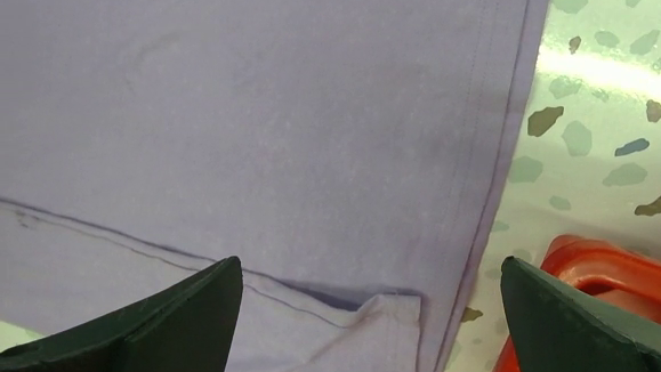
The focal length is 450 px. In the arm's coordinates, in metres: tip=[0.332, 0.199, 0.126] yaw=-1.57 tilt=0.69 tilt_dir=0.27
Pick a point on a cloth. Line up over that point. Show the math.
Cloth: at (295, 103)
Spot straight below the gripper: (416, 203)
Error right in the picture: about -0.070 m
Error up in the picture: about 0.056 m
Picture right, in the arm's axes = (cos(yaw), sin(yaw)) = (cos(-1.57), sin(-1.57)) = (0.001, -1.000)
Picture up, in the arm's axes = (-sin(yaw), cos(yaw)) = (1.000, 0.001)
Move = error right * picture right + error up * picture up = -0.070 * (0.001, -1.000) + 0.056 * (1.000, 0.001) = (0.056, 0.070) m
New position = tip + move = (0.332, 0.199) + (0.056, 0.070) = (0.388, 0.269) m
Distance to move = sqrt(0.056^2 + 0.070^2) = 0.090 m
Lined up to begin with (within 0.02 m)? 0.090 >= 0.02, so no
